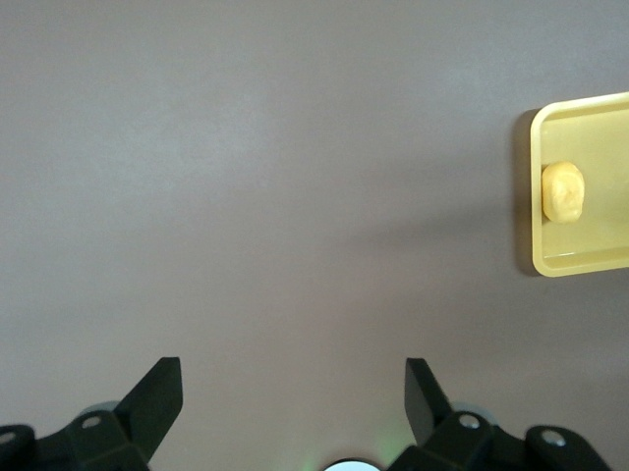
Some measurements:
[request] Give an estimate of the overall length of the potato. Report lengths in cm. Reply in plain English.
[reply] Along its longest axis, the potato measures 9.2 centimeters.
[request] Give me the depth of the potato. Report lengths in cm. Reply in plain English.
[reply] In camera coordinates, the potato has a depth of 54.5 centimeters.
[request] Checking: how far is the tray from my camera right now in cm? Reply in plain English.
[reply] The tray appears at a camera distance of 58.6 centimeters.
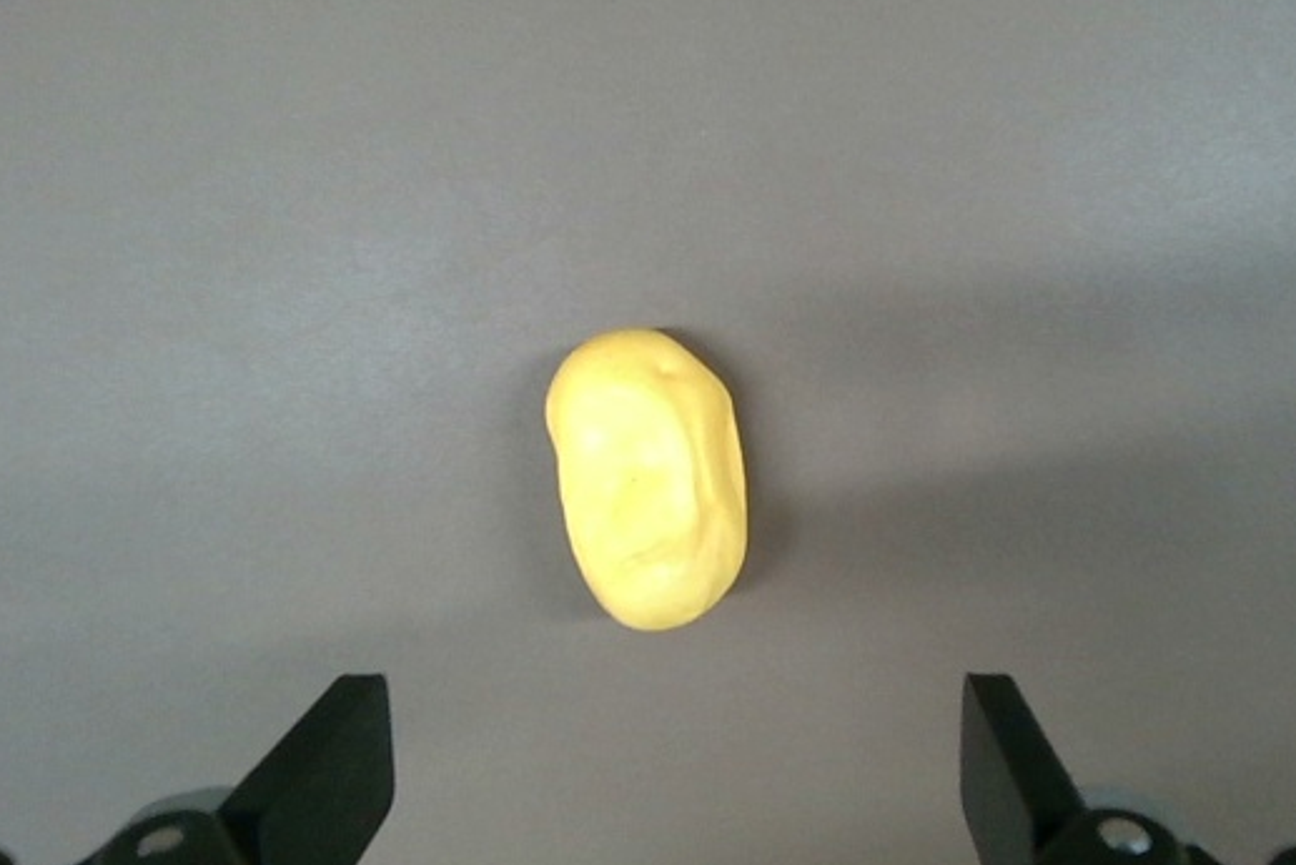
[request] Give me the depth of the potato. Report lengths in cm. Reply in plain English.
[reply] In camera coordinates, the potato has a depth of 28.2 centimeters.
